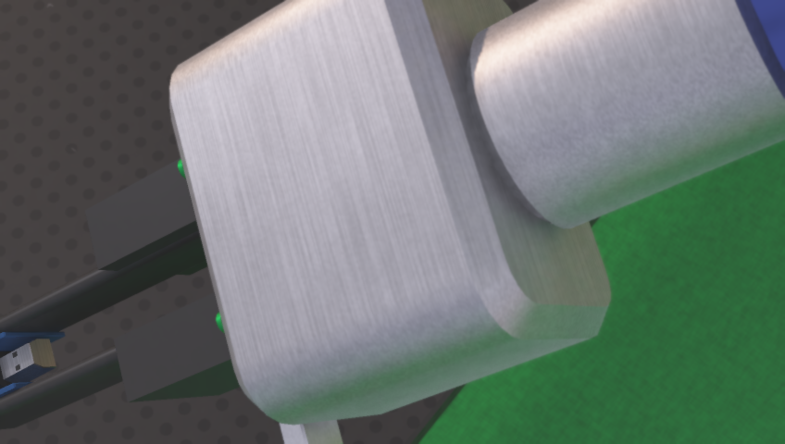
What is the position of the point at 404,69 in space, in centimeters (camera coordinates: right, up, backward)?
(0.2, 2.7, -20.1)

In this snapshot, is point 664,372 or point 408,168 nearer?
point 408,168

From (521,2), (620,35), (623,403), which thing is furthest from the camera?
(623,403)

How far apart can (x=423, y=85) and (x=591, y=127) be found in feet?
0.10

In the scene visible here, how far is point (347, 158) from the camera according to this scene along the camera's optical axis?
0.677ft

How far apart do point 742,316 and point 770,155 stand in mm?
231

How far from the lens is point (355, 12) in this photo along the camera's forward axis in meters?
0.21

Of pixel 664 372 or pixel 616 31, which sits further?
pixel 664 372

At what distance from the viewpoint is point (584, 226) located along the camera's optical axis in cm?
23.4

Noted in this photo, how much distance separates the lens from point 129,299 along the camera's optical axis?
488 mm

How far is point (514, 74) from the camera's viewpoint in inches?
7.84

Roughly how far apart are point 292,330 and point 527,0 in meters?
0.37

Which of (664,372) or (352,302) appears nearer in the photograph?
(352,302)

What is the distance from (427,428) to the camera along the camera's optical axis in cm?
48.4

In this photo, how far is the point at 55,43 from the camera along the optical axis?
0.54 metres

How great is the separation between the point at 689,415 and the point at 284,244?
1226mm

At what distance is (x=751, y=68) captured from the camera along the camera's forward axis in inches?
7.13

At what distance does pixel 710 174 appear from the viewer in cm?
147.5

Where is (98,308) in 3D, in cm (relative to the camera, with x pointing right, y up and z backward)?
(-7.4, -2.2, -28.4)

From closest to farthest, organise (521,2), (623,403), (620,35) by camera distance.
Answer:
(620,35), (521,2), (623,403)

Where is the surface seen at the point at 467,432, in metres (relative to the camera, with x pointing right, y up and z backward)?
(0.091, -0.253, -1.347)

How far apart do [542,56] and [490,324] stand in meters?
0.05
